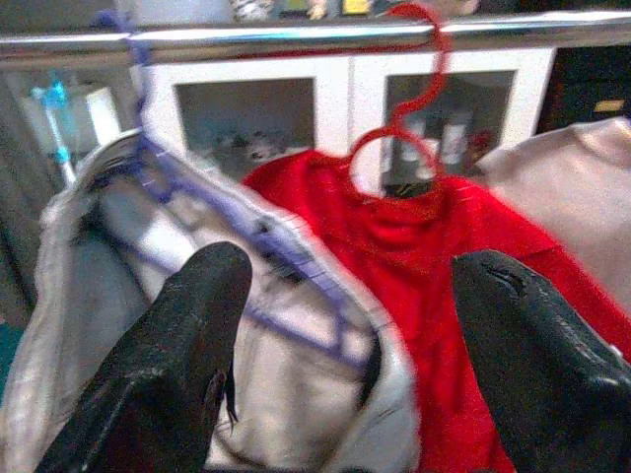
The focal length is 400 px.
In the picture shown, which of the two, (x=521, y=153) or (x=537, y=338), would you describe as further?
(x=521, y=153)

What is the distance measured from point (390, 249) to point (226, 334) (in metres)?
0.23

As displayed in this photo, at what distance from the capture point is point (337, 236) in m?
0.32

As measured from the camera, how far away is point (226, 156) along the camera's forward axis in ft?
2.86

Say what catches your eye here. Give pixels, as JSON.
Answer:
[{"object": "red hanger", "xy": [410, 109]}, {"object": "purple hanger", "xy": [240, 214]}]

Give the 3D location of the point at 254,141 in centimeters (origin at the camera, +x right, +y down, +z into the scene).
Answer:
(-13.9, -20.5, 87.1)

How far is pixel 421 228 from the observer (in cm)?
28.5

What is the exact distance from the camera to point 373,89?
70.7cm

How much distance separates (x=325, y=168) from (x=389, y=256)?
85mm

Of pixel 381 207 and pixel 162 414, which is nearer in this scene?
pixel 162 414

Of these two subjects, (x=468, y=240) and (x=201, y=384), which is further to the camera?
(x=468, y=240)

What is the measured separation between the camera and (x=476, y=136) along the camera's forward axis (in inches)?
33.10

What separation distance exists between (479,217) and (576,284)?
71 millimetres

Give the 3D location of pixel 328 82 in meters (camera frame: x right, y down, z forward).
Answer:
(0.017, -0.265, 0.691)

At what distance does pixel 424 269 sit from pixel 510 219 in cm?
6.6

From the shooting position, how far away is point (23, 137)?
89.6cm

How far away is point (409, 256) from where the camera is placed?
0.29m

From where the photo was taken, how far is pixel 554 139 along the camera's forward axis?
0.39 meters
